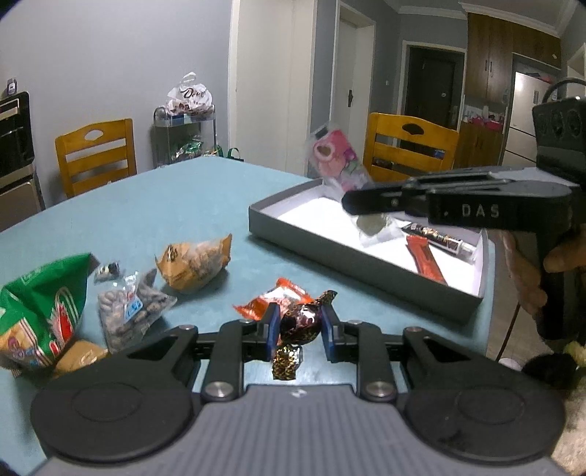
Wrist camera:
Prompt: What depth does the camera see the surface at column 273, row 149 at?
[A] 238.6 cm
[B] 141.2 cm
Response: A

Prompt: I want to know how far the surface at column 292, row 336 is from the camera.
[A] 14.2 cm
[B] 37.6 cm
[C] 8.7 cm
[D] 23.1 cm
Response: A

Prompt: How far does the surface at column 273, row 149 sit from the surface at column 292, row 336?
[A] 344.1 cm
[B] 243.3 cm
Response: B

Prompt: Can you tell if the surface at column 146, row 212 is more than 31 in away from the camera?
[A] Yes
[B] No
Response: B

